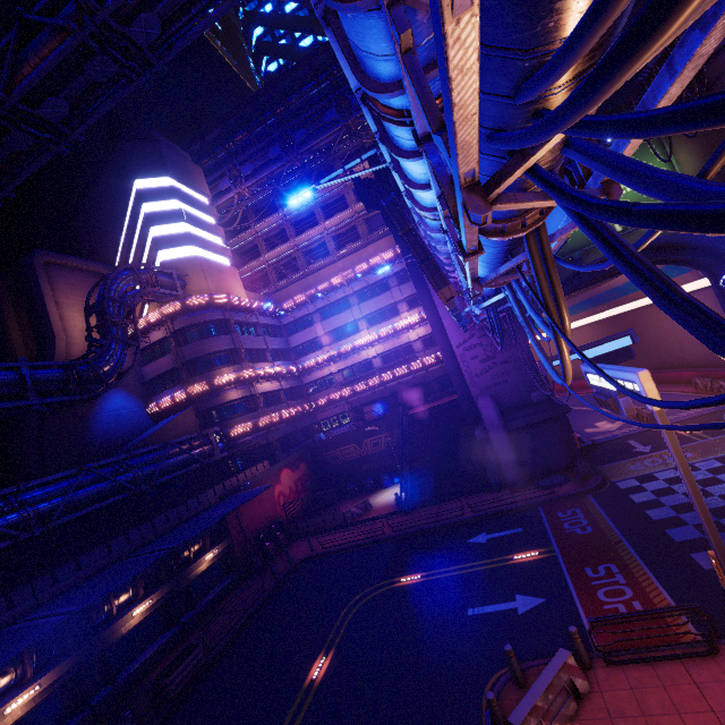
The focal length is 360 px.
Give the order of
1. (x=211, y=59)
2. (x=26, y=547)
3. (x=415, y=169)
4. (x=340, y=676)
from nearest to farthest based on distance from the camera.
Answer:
(x=415, y=169), (x=340, y=676), (x=26, y=547), (x=211, y=59)

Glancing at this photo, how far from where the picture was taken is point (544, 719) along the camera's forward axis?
856cm

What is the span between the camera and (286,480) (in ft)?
109

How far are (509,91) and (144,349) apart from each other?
3843cm

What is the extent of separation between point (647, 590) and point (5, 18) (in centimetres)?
8438

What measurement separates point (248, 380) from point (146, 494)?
49.4 feet

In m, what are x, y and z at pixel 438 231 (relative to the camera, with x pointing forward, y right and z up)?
(12.10, 2.55, 4.37)

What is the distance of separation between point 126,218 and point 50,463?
23.9 metres

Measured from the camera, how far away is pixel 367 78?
5.57 metres

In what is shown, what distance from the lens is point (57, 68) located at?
13.3m

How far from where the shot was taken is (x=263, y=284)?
5419 cm

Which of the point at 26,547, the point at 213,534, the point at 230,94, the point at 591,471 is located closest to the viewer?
the point at 26,547

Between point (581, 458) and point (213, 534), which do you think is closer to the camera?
point (581, 458)

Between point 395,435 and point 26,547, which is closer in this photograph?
point 26,547

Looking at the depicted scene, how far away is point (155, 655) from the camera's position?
60.7ft

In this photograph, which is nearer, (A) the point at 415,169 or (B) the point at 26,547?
(A) the point at 415,169

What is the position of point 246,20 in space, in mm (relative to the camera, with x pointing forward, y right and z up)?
(73750, -23623, 69486)

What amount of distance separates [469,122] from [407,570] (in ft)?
67.3

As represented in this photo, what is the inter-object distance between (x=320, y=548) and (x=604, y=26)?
93.2 ft

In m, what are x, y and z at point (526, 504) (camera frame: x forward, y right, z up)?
(20.72, 9.36, -8.13)

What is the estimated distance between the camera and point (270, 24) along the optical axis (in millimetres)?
71688

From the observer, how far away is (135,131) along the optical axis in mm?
36562

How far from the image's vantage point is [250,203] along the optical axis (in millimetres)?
53438
